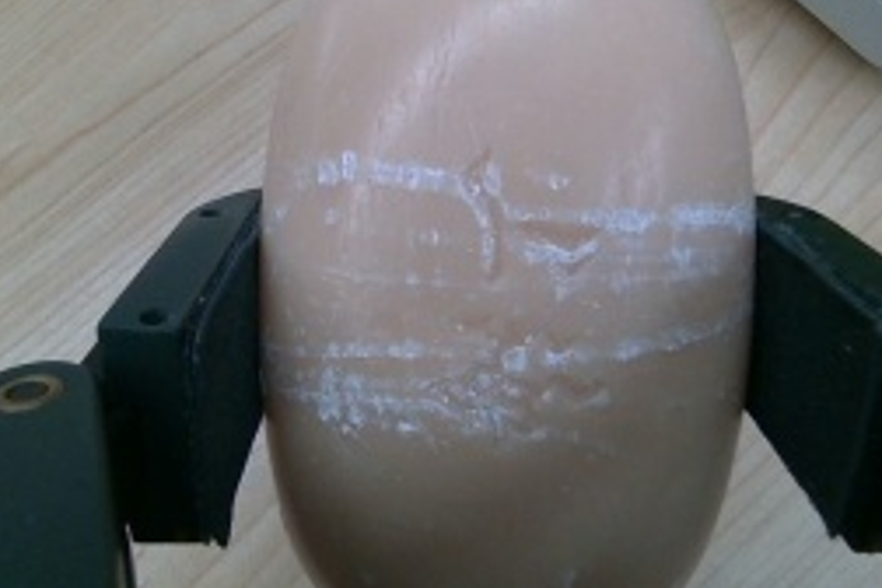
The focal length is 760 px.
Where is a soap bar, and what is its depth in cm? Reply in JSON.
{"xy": [509, 211], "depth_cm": 6.9}
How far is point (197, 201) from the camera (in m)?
0.18
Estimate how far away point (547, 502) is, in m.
0.07
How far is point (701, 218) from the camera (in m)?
0.07
